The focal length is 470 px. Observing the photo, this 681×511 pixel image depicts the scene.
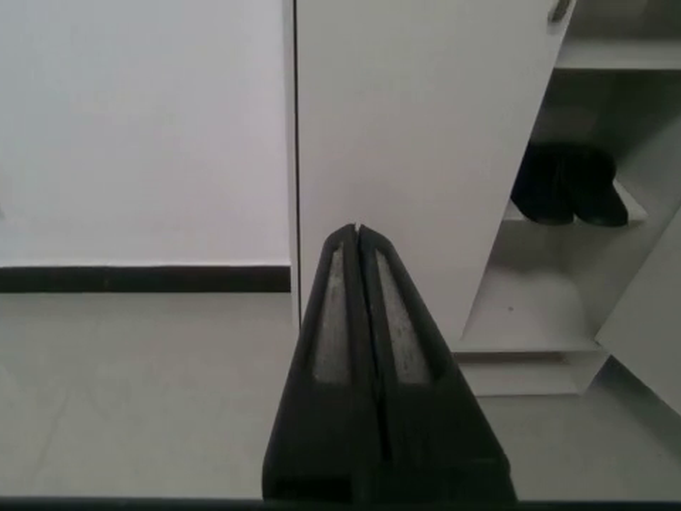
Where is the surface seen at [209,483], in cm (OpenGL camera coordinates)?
(-19.3, -33.4, -66.9)

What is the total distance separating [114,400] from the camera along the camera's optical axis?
2.483ft

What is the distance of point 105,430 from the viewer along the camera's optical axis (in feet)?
2.356

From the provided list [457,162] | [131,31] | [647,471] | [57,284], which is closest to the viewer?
[457,162]

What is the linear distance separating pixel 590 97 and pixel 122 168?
746 millimetres

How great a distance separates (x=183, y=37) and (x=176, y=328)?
51.0cm

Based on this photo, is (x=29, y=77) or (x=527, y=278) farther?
(x=527, y=278)

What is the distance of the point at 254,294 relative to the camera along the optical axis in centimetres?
94.6

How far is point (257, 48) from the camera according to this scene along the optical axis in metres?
0.647

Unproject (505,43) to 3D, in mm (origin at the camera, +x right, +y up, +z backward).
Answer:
(141, 182, -408)

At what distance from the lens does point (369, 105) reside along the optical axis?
0.430 meters

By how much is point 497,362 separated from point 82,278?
31.41 inches

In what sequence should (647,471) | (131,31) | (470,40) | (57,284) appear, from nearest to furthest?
(470,40), (131,31), (647,471), (57,284)

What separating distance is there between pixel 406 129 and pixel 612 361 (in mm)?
697

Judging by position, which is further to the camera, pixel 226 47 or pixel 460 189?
pixel 226 47

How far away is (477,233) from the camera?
1.816 feet

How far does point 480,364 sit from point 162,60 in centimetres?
70.1

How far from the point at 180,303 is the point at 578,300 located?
0.728 meters

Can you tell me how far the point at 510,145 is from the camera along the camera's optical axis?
478 mm

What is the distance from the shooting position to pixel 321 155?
0.458 meters

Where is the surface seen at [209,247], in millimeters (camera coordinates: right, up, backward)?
(-249, 15, -875)

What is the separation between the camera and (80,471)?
2.194ft

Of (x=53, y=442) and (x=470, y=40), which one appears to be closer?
(x=470, y=40)
